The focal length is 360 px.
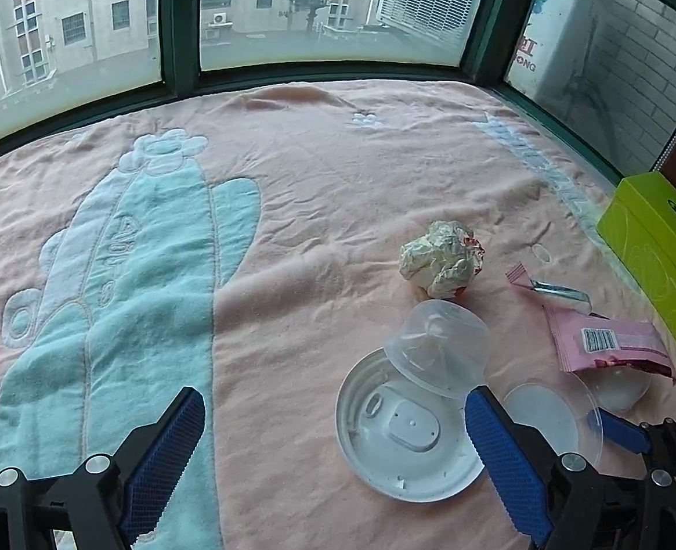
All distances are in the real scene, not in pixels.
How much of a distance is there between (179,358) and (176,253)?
0.289ft

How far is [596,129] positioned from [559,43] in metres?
0.367

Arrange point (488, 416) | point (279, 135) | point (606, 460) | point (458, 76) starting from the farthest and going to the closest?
point (458, 76)
point (279, 135)
point (606, 460)
point (488, 416)

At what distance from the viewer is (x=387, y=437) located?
0.187 m

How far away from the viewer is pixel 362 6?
0.486 m

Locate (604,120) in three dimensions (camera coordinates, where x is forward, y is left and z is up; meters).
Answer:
(0.844, -0.871, 0.518)

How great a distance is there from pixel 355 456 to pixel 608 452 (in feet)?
0.675

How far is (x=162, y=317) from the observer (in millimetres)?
214

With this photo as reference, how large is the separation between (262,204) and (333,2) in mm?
421

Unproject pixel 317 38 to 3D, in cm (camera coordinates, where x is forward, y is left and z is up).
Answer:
(50.4, 3.2, 39.7)

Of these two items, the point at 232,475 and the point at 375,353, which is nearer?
the point at 232,475

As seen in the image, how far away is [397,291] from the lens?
26.0 cm

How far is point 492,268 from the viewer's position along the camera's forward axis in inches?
11.52

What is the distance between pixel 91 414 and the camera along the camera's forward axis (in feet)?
0.545

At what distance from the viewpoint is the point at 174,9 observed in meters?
0.336

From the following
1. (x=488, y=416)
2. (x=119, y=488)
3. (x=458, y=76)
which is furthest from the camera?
(x=458, y=76)

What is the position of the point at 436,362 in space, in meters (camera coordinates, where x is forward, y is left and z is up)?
(0.178, -0.052, -0.045)

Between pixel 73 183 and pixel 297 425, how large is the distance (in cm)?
33.1

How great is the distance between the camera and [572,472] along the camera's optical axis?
0.204ft

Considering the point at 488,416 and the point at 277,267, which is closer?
the point at 488,416

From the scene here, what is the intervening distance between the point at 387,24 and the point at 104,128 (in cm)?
50.5

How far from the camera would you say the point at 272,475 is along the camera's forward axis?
0.167 meters

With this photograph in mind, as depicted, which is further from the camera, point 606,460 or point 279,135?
point 279,135
